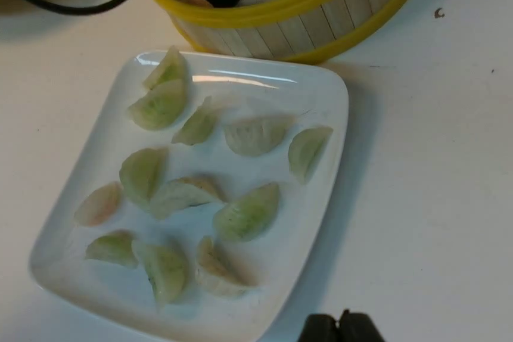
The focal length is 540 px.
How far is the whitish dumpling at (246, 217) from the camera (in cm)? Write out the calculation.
Physical span ≈ 5.3 cm
Edges: (218, 234), (279, 199)
Span in the image = √((279 - 218)² + (234 - 199)²) = 70 px
Distance = focal length · physical span / span in the image = 540 · 5.3 / 70 = 40.9 cm
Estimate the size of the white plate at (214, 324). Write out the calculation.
Physical span ≈ 23.7 cm
Edges: (136, 330), (255, 60)
Span in the image = √((255 - 136)² + (330 - 60)²) = 295 px
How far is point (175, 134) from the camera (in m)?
0.463
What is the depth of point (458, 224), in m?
0.371
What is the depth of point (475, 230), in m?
0.366
